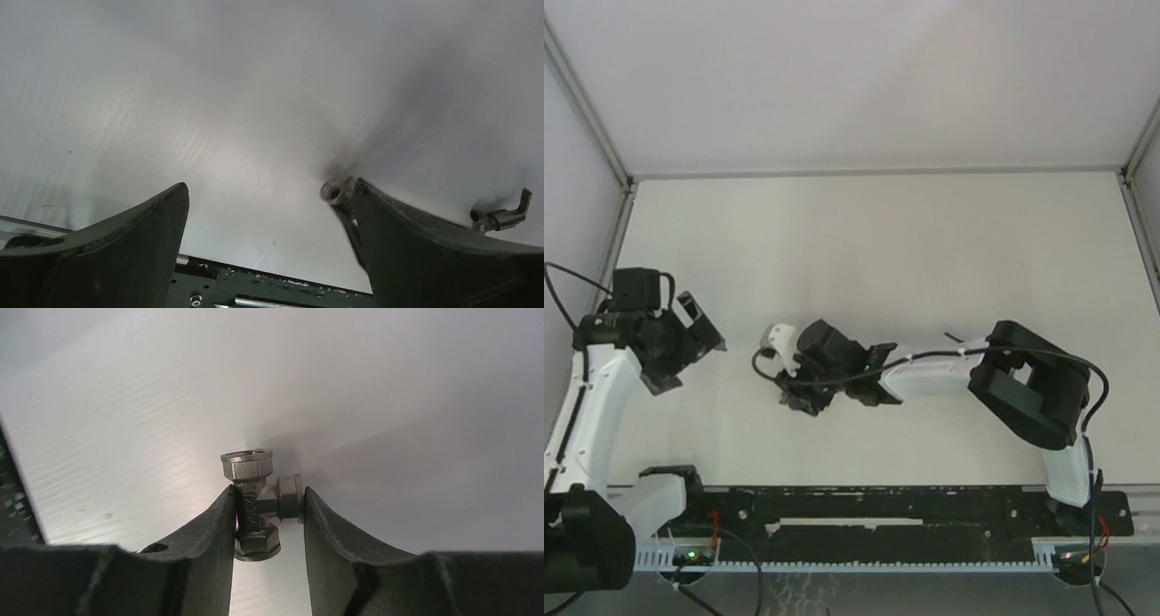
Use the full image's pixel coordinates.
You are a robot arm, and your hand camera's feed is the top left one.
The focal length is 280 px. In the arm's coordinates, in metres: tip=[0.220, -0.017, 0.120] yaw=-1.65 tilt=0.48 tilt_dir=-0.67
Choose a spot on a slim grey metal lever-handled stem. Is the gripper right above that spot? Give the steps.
Slim grey metal lever-handled stem: pixel (503, 217)
Spot straight below the gripper: (237, 119)
Offset right in the picture: about 0.394 m
Offset up in the picture: about -0.195 m
Picture right, in the arm's axes = (cos(yaw), sin(yaw)) = (cos(-1.65), sin(-1.65)) = (-0.079, -0.997)
Picture up, in the arm's axes = (-sin(yaw), cos(yaw)) = (0.997, -0.079)
Move = offset right * picture right + offset up * picture up = 0.394 * (-0.079, -0.997) + (-0.195) * (0.997, -0.079) = (-0.226, -0.377) m
Target = tip + move = (0.220, -0.017) + (-0.226, -0.377) = (-0.006, -0.394) m
Distance to move = sqrt((-0.226)^2 + (-0.377)^2) = 0.440 m
Lined up (within 0.02 m)? 0.440 >= 0.02, so no
